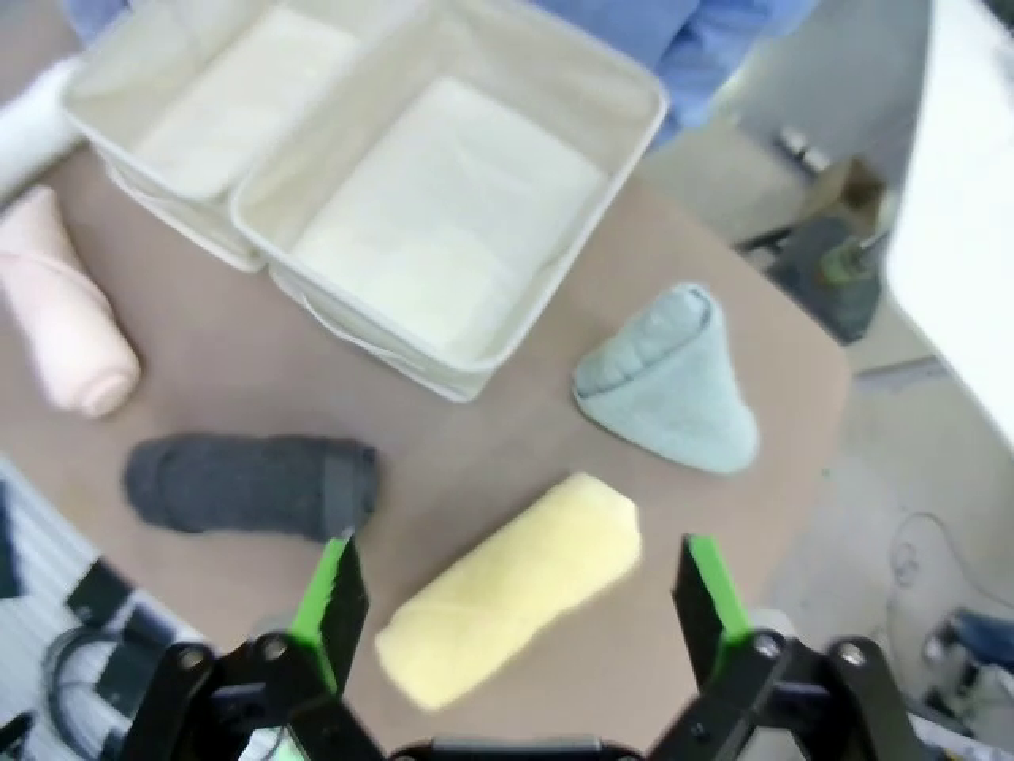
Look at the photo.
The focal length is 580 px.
Check whether the width of the yellow roll at (510, 588) is under 2 inches. Answer yes or no. -> No.
Give me the depth of the yellow roll at (510, 588). I need it in inches. A rough figure will do. Reply in plain English. -> Judging by eye, the yellow roll at (510, 588) is 16 inches from the camera.
